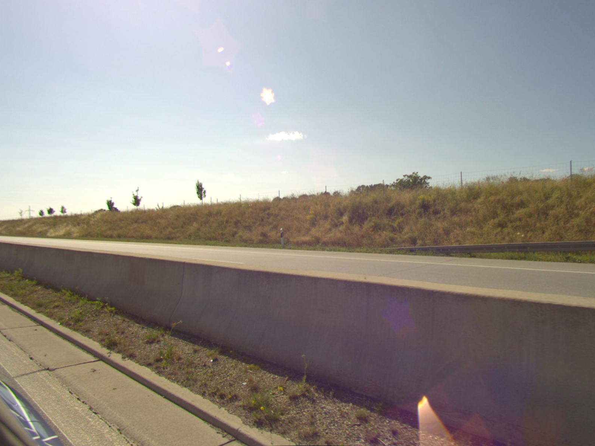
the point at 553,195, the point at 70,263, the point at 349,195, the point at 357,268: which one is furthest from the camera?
the point at 349,195

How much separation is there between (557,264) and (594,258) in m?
1.82

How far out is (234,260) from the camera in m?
13.9

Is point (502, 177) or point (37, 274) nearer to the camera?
point (37, 274)

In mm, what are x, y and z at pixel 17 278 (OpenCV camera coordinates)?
(-7366, 1411, 10127)

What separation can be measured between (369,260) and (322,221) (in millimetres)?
12513

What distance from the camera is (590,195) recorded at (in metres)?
16.3

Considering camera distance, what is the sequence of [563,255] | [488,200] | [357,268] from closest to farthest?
1. [357,268]
2. [563,255]
3. [488,200]

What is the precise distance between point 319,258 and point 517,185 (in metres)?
12.6

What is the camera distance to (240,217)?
32965mm

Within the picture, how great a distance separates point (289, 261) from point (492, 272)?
6.53m

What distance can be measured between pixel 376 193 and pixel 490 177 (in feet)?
25.1

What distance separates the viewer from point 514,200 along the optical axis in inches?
742

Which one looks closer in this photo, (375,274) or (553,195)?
(375,274)

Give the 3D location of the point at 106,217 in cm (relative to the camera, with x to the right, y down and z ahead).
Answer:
(-2906, -77, 5780)

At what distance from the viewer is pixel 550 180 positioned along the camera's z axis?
18377 mm

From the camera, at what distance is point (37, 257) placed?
10.0m

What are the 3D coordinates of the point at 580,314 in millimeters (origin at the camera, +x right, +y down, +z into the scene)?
(1647, 518, 2090)

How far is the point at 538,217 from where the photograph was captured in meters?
16.7

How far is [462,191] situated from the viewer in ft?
70.5

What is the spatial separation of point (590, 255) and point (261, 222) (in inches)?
887

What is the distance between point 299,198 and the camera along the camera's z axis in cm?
3128

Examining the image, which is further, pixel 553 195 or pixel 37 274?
pixel 553 195
